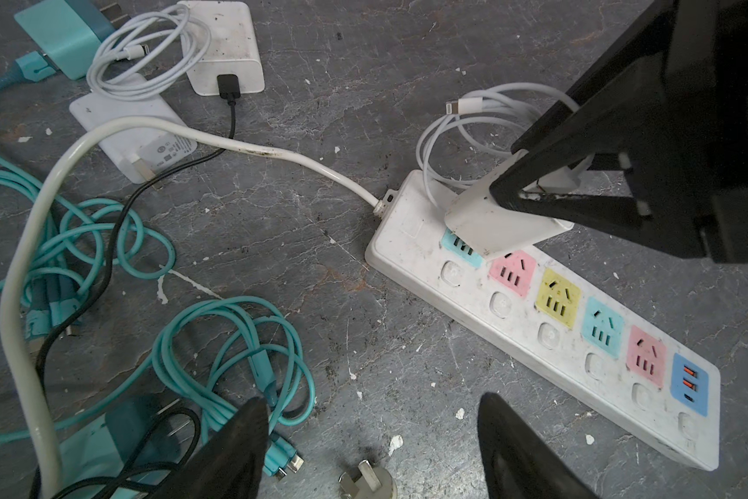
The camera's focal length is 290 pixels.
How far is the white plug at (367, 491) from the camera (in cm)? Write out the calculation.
True span ≈ 3.2 cm
Edges: (341, 491), (396, 491)
Span in the image = 396 - 341 = 55 px
Distance from the camera = focal length * true span / span in the image = 290 * 3.2 / 55 = 16.9 cm
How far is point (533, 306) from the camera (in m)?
0.220
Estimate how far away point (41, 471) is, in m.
0.130
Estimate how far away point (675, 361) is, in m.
0.235
